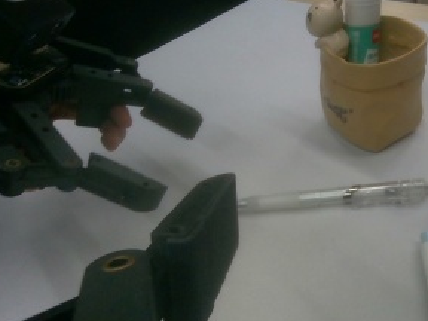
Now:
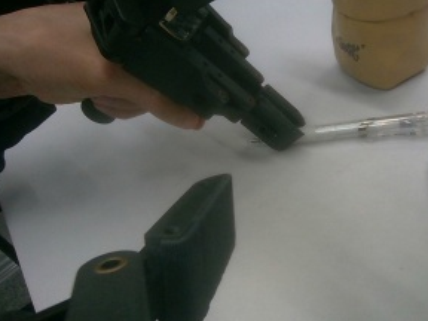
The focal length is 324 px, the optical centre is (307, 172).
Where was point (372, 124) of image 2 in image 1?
[357, 191]
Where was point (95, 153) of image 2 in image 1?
[72, 205]
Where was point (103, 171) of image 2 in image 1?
[78, 227]
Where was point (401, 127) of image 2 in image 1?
[387, 195]
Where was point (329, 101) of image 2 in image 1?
[315, 160]
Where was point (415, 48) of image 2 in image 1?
[403, 114]
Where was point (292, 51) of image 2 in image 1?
[280, 99]
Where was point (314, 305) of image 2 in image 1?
out of view
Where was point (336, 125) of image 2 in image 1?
[322, 191]
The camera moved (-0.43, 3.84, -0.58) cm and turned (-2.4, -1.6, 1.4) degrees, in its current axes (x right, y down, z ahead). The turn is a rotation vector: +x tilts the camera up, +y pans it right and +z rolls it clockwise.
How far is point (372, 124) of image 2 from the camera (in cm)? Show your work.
In image 1: (357, 191)
Lens distortion: small
Without the rotation = (357, 191) rotated by (2.4, 1.6, -1.4) degrees = (367, 176)
Shift in y = 176 - 124 = 52 px
Pixels from centre = 176 - 172 = 4 px
Depth = (focal length * move down - pixels from centre * move ahead) / shift = (324 * 3.84 - 4 * (-0.58)) / 52 = (1244.16 - (-2.32)) / 52 = 1246.48 / 52 = 24.0 cm
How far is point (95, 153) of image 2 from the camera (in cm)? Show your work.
In image 1: (72, 205)
Lens distortion: small
Without the rotation = (72, 205) rotated by (2.4, 1.6, -1.4) degrees = (87, 196)
Shift in y = 196 - 153 = 43 px
Pixels from centre = 196 - 172 = 24 px
Depth = (focal length * move down - pixels from centre * move ahead) / shift = (324 * 3.84 - 24 * (-0.58)) / 43 = (1244.16 - (-13.92)) / 43 = 1258.08 / 43 = 29.3 cm
